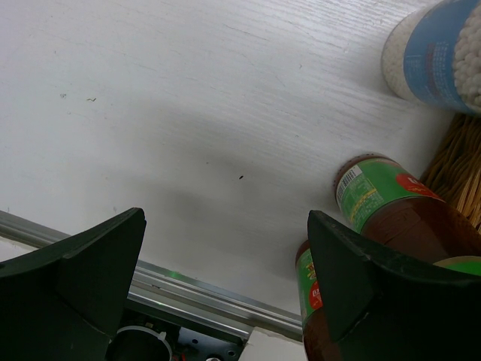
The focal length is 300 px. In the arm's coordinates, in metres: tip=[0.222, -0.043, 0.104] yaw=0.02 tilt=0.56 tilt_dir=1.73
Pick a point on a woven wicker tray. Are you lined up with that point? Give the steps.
Woven wicker tray: at (453, 173)
Going straight down, the gripper lands at: (239, 165)
Offset right in the picture ≈ 0.143 m
Offset up in the picture ≈ 0.009 m (as if seen from straight overhead; perspective puts the point's pixel below the landing spot)
Picture right, in the arm's axes = (cos(yaw), sin(yaw)) = (cos(0.02), sin(0.02)) = (1.000, 0.020)
Picture up, in the arm's axes = (-sin(yaw), cos(yaw)) = (-0.020, 1.000)
Move = offset right × picture right + offset up × picture up = 0.143 × (1.000, 0.020) + 0.009 × (-0.020, 1.000) = (0.143, 0.012) m
Target = tip + move = (0.222, -0.043) + (0.143, 0.012) = (0.365, -0.031) m
Length of the move = √(0.143² + 0.012²) = 0.144 m
Lined up (within 0.02 m)? 0.144 ≥ 0.02, so no
